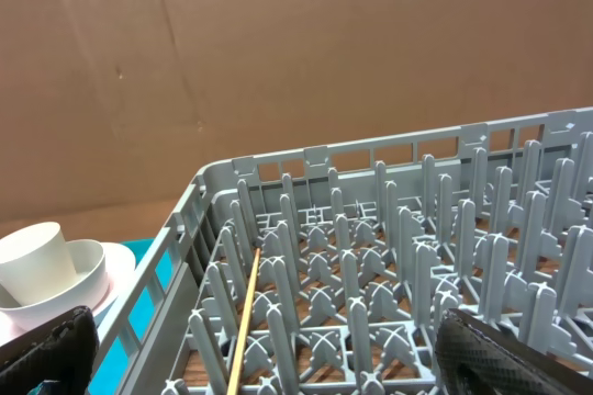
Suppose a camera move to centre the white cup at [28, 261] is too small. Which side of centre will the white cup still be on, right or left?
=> Left.
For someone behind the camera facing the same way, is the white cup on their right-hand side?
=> No.
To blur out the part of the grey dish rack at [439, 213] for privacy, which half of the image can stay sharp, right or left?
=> Left.
